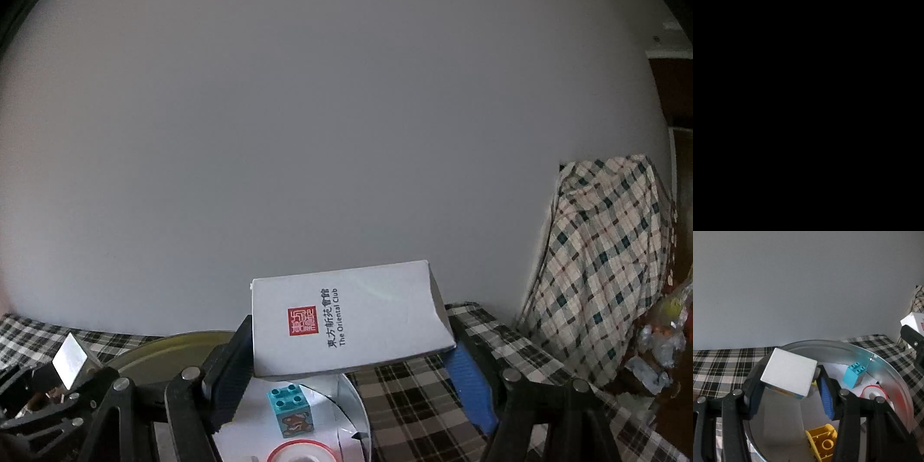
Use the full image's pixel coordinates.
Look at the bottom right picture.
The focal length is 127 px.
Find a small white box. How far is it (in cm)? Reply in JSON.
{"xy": [789, 375], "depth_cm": 9.2}
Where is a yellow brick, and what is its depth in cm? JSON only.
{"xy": [822, 441], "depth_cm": 10.2}
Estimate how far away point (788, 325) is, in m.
0.348
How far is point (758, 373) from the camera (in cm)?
9.8
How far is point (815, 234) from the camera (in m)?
0.242
